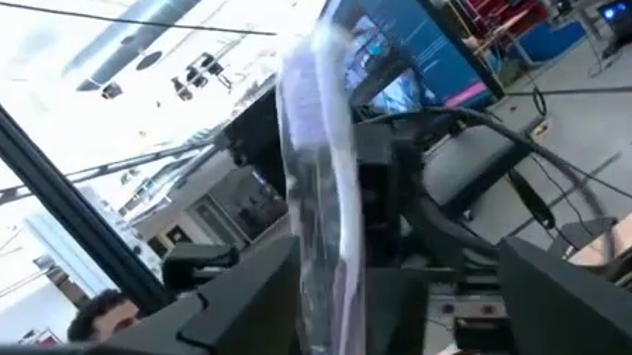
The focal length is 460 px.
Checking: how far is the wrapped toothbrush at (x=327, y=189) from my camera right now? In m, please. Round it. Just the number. 0.13
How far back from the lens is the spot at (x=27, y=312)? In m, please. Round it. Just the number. 4.68
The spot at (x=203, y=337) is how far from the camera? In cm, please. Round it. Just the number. 6
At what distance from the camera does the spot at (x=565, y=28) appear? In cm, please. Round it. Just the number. 511
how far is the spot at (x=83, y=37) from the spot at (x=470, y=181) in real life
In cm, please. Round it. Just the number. 346
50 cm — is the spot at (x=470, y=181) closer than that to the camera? no
